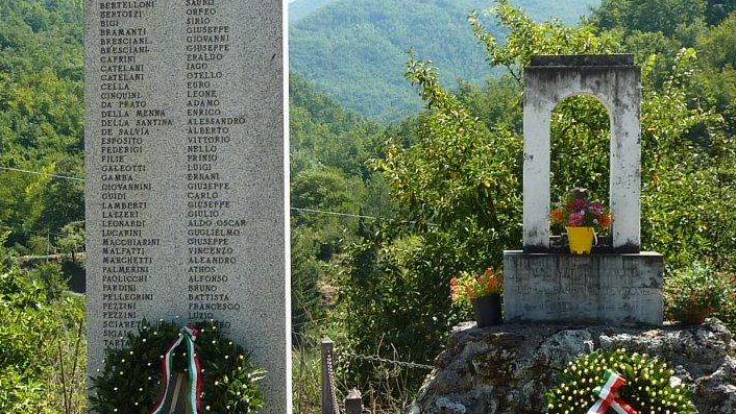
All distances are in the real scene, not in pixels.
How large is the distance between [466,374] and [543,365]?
636 millimetres

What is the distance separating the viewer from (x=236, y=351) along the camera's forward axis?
27.1 ft

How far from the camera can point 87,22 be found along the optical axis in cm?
869

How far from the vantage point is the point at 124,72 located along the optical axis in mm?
8625

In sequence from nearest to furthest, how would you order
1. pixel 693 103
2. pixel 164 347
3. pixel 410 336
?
pixel 164 347 → pixel 410 336 → pixel 693 103

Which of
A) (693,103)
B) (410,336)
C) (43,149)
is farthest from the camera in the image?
(43,149)

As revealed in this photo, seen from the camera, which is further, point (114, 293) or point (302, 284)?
point (302, 284)

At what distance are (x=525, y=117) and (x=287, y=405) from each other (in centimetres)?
341

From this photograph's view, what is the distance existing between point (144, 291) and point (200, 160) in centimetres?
116

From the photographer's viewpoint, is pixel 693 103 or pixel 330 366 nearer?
pixel 330 366

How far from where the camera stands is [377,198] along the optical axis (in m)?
55.1

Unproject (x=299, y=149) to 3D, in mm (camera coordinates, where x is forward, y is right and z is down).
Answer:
(77243, -4931, -4136)

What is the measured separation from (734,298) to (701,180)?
726 centimetres

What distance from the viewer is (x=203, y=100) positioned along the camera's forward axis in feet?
28.1

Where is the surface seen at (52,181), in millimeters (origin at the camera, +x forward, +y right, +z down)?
(53985, -16098, -1280)

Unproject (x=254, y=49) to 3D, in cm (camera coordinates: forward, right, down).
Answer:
(854, -90, -126)

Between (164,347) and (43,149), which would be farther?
(43,149)

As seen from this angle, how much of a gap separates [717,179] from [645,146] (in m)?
4.88

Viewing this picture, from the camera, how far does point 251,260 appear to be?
8506 mm

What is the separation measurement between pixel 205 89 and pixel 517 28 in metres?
9.25

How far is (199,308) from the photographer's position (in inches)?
337

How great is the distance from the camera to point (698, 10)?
186 feet

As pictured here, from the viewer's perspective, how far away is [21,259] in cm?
4487
